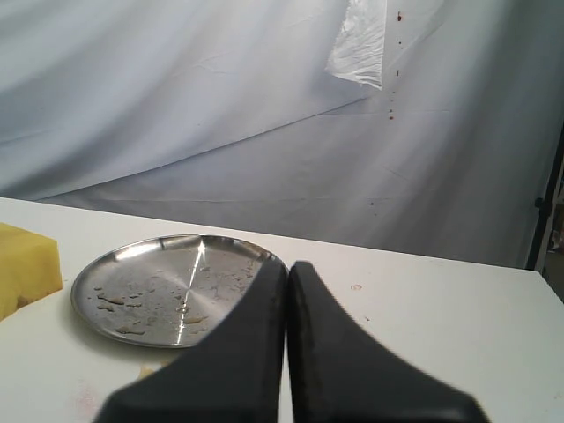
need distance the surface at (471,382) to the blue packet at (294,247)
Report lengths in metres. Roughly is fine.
Not found.
For this image, determine the depth of the surface at (261,77). Report lengths in metres. Roughly is fine.
Approximately 0.99 metres.
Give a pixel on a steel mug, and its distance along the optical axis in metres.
Steel mug not visible.
